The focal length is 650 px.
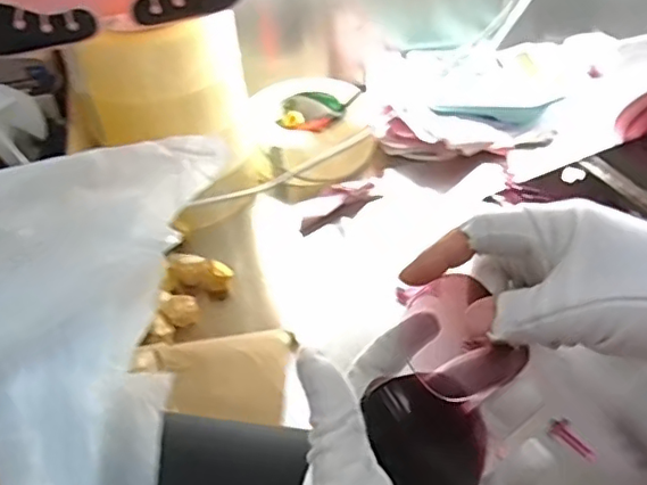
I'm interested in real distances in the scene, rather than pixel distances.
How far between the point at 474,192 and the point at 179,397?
35.4cm

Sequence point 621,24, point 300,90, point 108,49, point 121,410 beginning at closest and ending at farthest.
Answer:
point 121,410 → point 108,49 → point 300,90 → point 621,24

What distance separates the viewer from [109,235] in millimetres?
351

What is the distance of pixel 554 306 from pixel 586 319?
1.3 centimetres

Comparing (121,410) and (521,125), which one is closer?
(121,410)

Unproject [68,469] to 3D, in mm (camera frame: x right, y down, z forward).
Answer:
(-119, 106, 307)

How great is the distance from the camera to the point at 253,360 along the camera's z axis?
1.476ft

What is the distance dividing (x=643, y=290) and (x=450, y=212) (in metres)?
0.407

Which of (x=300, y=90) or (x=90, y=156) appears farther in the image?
(x=300, y=90)

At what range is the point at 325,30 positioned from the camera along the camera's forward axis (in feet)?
2.470

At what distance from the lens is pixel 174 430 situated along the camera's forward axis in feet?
1.084

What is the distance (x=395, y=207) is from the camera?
66.4 cm

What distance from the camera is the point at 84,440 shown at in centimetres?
32.1

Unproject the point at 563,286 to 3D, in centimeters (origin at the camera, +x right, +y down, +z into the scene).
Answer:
(9.5, 1.7, 25.5)

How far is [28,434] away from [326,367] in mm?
159

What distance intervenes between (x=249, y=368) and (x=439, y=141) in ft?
0.974

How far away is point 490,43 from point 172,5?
396mm

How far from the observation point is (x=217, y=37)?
0.529 m

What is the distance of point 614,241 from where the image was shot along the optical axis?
0.845ft

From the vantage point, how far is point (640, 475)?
466 mm

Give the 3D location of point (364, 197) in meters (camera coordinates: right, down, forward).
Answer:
(0.039, -0.042, 0.609)

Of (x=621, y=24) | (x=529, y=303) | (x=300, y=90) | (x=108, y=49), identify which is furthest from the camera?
(x=621, y=24)
